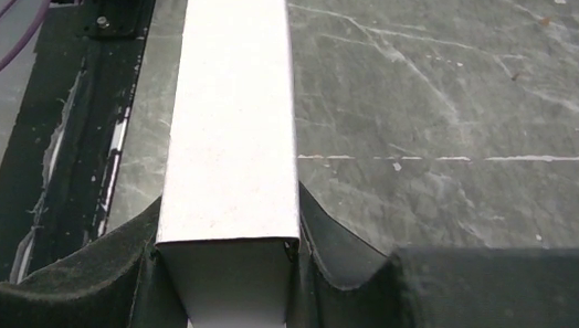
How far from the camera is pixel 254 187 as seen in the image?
0.294ft

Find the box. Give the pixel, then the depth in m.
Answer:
(230, 120), 0.098 m

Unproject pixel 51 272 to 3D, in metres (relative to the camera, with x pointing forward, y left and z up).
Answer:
(0.078, 0.039, -0.018)

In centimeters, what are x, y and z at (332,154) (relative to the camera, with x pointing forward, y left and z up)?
(43.8, -3.8, 1.0)

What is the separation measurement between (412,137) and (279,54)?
35.1cm

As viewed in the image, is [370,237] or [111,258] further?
[370,237]

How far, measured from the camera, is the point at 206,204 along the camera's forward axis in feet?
0.288

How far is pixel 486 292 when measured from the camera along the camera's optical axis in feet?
0.113

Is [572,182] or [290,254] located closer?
[290,254]

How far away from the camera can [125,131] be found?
18.09 inches

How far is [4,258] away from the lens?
1.335 ft

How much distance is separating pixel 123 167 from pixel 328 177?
0.191 meters

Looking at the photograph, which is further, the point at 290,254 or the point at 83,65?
the point at 83,65

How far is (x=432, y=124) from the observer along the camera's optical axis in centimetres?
44.5

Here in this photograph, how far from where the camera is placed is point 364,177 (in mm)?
428

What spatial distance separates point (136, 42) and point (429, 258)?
51.5 cm

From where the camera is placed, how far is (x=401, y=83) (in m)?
0.465

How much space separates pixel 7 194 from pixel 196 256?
1.383 feet
